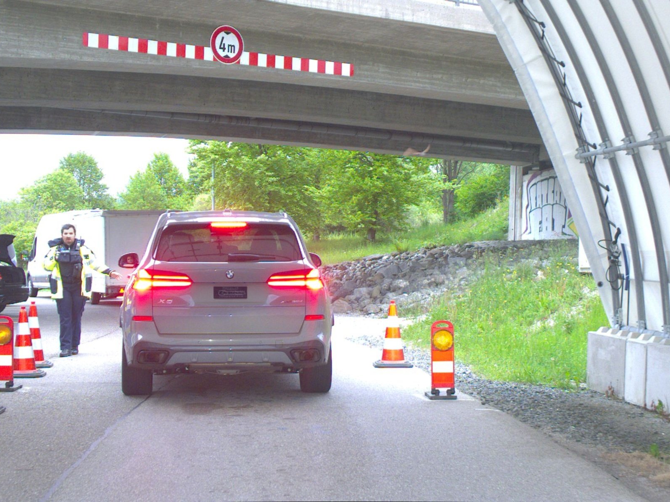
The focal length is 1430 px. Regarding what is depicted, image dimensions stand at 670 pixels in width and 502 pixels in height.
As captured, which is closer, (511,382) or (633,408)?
(633,408)

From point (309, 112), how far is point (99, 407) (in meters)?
22.6

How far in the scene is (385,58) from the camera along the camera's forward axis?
29.6 m

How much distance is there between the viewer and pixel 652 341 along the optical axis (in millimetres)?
13521

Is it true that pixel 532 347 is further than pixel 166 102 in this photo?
No

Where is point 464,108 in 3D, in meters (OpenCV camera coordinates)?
(3.37, -3.70, 37.37)

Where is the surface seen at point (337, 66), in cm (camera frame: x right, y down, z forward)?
(6, -370, 2899)

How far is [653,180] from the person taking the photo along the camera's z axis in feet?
43.6

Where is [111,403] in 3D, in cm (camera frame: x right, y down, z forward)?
(-201, 137, 1291)

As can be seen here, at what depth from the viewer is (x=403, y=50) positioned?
29863 millimetres

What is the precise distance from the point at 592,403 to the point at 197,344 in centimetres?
382

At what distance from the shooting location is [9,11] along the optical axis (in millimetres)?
25138

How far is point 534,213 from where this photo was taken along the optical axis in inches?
1858

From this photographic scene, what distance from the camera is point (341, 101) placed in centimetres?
3519

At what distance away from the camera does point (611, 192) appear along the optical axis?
14.6 metres

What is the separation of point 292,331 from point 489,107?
2598cm

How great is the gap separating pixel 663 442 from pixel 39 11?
17.4 meters

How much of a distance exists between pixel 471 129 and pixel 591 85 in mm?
23509

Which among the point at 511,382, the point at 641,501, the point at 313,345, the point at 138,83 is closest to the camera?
the point at 641,501

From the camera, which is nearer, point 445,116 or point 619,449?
point 619,449

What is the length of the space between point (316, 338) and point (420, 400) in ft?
4.07

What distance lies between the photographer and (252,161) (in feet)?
179

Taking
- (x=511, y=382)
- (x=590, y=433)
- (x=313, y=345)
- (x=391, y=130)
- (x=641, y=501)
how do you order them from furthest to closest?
(x=391, y=130) → (x=511, y=382) → (x=313, y=345) → (x=590, y=433) → (x=641, y=501)
